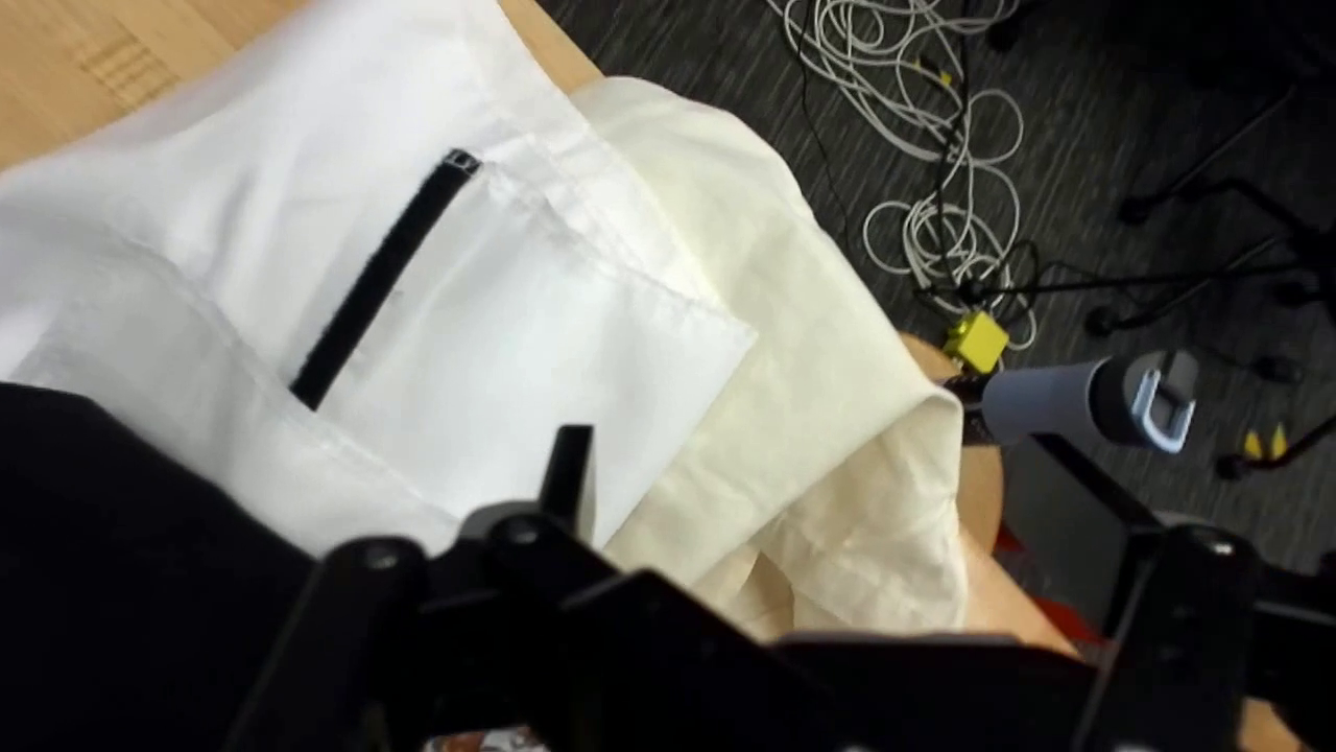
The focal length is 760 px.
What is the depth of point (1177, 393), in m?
0.668
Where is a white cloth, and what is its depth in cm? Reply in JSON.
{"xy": [192, 228], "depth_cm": 26.3}
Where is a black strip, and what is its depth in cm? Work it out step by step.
Pixel: (456, 168)
Edges: (299, 399), (465, 152)
Apparent span = √((465 - 299)² + (399 - 152)²) = 298 px
Physical span ≈ 9.3 cm
Depth = focal length · physical span / apparent span = 760 · 9.3 / 298 = 23.7 cm
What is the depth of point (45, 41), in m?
0.315
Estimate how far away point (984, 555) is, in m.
0.478
